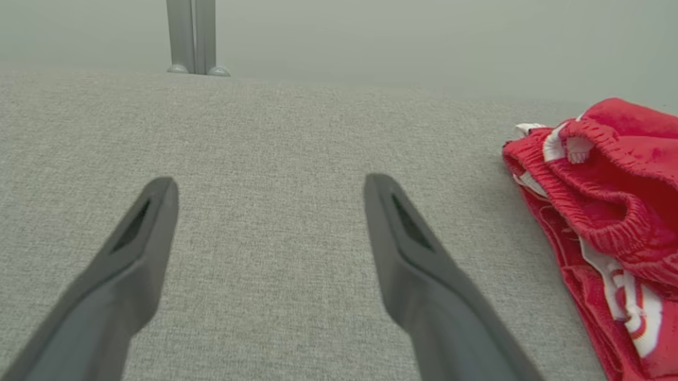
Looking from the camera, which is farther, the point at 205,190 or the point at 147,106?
the point at 147,106

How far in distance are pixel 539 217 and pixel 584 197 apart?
44 millimetres

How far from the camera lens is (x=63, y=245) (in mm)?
241

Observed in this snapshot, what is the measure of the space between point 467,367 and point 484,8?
71.9 centimetres

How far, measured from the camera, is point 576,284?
0.283m

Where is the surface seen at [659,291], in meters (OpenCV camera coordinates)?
(0.155, 0.049, 0.258)

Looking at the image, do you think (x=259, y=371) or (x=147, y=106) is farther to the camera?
(x=147, y=106)

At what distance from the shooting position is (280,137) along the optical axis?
0.356m

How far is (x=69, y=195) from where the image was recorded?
0.269 m

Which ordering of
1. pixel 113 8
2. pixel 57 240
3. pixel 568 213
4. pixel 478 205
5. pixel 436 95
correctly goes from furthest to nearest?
pixel 113 8 > pixel 436 95 > pixel 478 205 > pixel 568 213 > pixel 57 240

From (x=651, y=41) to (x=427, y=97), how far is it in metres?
0.487

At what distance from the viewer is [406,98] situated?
1.509 ft

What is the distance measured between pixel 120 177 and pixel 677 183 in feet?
0.992

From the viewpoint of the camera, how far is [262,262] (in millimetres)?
259

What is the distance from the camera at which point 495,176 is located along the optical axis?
0.364 meters

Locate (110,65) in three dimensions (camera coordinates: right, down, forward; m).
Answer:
(-0.378, -0.207, 0.710)

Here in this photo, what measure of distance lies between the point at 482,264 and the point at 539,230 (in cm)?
5.7

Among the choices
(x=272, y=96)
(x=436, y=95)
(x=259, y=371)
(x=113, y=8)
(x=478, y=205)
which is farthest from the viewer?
(x=113, y=8)

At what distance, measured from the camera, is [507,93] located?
0.789 metres

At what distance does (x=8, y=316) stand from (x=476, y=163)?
32.0 cm

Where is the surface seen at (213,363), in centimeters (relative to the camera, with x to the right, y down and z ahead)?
(-5.7, 7.9, 21.3)

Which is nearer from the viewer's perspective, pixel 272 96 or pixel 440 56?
pixel 272 96

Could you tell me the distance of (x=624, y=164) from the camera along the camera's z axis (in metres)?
0.263
